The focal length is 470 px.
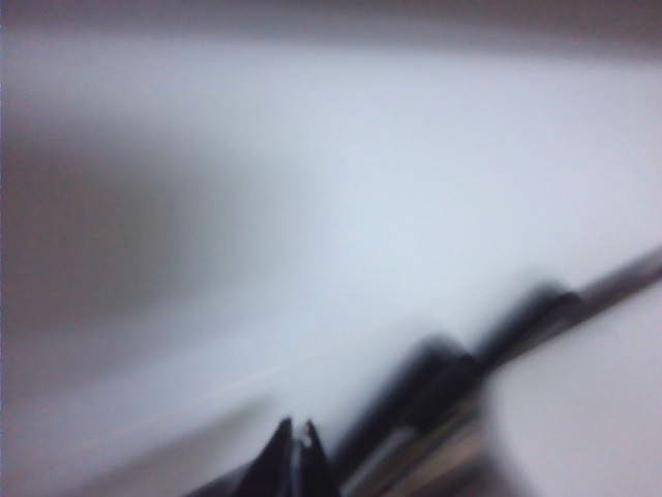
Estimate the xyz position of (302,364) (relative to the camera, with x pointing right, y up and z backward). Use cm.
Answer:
(-1.1, -3.3, -13.5)

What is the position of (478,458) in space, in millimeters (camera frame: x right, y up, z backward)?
(73, -109, -248)

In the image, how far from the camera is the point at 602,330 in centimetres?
35.1

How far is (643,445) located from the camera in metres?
0.287

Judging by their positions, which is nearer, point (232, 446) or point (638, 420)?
point (232, 446)

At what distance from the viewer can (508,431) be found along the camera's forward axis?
0.265 m

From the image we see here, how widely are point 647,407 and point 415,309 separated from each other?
248 millimetres

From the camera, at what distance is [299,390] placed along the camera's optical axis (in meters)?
0.146

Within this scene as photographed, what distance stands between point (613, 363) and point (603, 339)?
0.068 ft

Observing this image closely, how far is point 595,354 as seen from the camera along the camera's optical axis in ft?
1.084

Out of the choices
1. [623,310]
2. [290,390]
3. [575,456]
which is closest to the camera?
[290,390]

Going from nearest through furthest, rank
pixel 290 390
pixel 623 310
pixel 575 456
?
pixel 290 390 < pixel 575 456 < pixel 623 310

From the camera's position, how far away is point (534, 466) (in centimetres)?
25.5

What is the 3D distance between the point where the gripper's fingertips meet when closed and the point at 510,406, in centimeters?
22.0

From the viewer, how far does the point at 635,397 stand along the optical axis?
314 millimetres

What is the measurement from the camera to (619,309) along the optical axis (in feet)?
1.239

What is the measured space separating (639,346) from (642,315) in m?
0.041

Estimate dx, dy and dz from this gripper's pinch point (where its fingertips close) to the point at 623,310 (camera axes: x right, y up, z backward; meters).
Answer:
(0.236, -0.010, -0.283)

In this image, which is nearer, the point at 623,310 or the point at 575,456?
the point at 575,456

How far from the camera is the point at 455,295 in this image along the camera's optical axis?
172mm

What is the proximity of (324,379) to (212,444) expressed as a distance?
0.124 feet

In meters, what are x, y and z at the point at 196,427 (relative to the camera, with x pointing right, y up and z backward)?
(-0.038, -0.047, -0.124)

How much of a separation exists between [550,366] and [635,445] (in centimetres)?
6.4

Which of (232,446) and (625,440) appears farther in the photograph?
(625,440)

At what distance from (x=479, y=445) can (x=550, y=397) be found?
7.0cm
